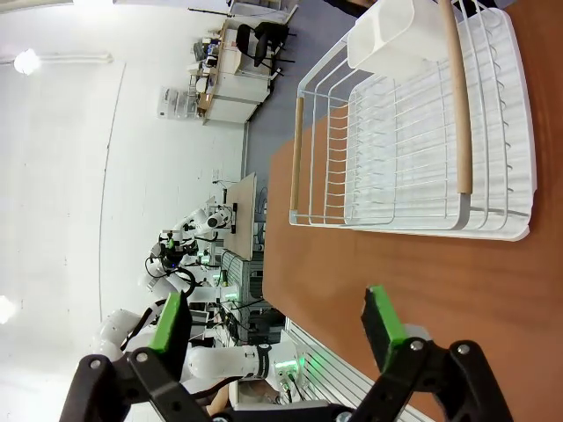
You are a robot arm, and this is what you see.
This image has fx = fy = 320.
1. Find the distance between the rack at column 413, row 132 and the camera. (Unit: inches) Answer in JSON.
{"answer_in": 19.9}
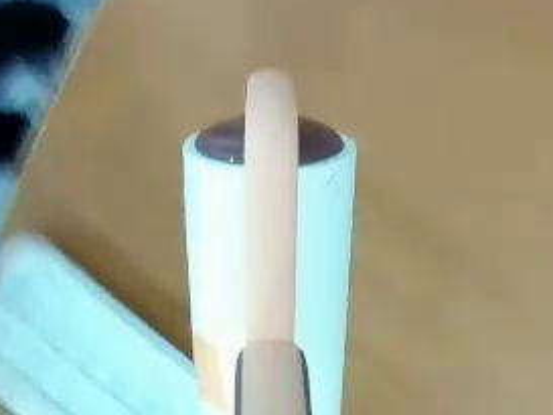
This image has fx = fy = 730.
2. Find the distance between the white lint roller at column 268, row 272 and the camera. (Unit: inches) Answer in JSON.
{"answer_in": 7.4}
